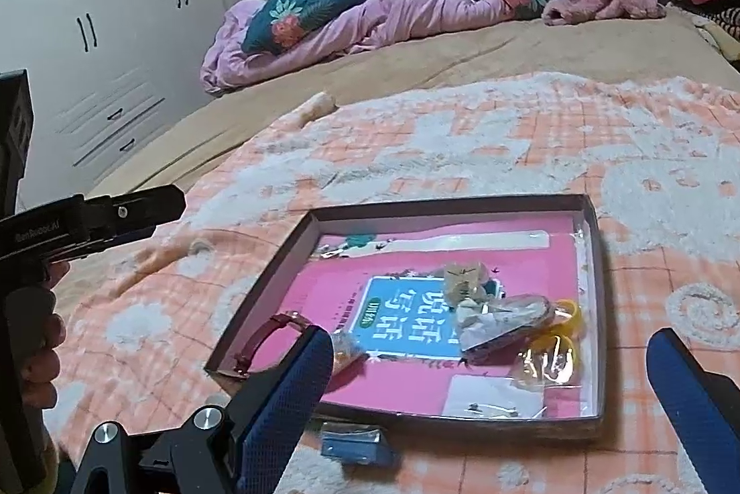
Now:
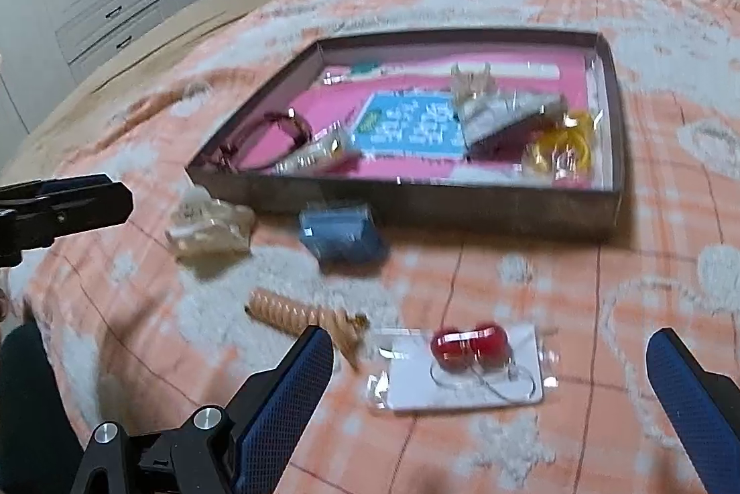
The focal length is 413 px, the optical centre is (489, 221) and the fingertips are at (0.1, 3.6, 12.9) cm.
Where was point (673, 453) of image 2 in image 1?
out of view
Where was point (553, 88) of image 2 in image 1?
[543, 263]
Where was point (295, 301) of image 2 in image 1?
out of view
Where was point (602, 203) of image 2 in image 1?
[584, 426]
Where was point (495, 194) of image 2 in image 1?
[488, 425]
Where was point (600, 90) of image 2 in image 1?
[589, 263]
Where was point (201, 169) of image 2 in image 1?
[219, 372]
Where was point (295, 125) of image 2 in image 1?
[300, 325]
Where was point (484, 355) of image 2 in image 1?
out of view
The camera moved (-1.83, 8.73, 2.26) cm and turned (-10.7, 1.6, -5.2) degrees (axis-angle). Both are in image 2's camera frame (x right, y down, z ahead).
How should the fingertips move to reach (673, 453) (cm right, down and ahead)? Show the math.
In image 1: out of view, so can't triangulate
Estimated depth ≈ 14.5 cm
Right of the camera ≈ 8.0 cm
Down from the camera ≈ 10.0 cm
Offset = (right, down, depth) - fingertips = (8.0, 10.0, 14.5) - (0.1, 3.6, 12.9) = (7.9, 6.4, 1.6) cm
Between the fingers? no
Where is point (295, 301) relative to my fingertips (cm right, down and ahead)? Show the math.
In image 1: out of view, so can't triangulate
Estimated depth ≈ 20.5 cm
Right of the camera ≈ -10.6 cm
Down from the camera ≈ 4.4 cm
Offset = (right, down, depth) - fingertips = (-10.6, 4.4, 20.5) - (0.1, 3.6, 12.9) = (-10.7, 0.8, 7.6) cm
Between the fingers? no
